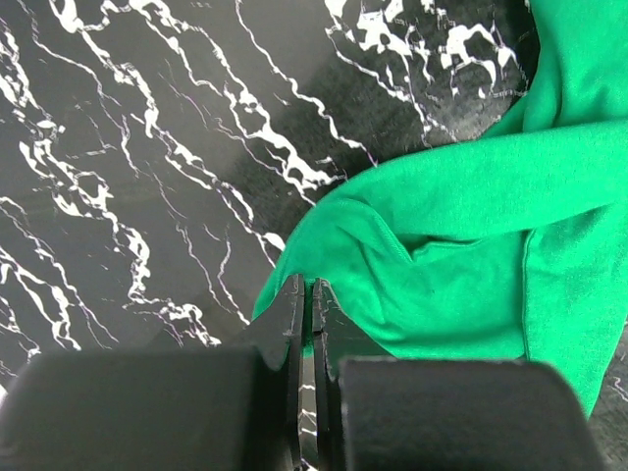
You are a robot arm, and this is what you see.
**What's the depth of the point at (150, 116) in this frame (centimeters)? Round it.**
approx. 30 centimeters

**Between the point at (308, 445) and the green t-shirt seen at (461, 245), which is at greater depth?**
the point at (308, 445)

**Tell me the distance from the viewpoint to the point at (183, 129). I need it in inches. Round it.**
approx. 11 inches

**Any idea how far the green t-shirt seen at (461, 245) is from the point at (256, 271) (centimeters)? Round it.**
approx. 15 centimeters

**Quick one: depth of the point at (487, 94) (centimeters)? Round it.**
approx. 24 centimeters

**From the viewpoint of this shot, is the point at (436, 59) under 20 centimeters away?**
no

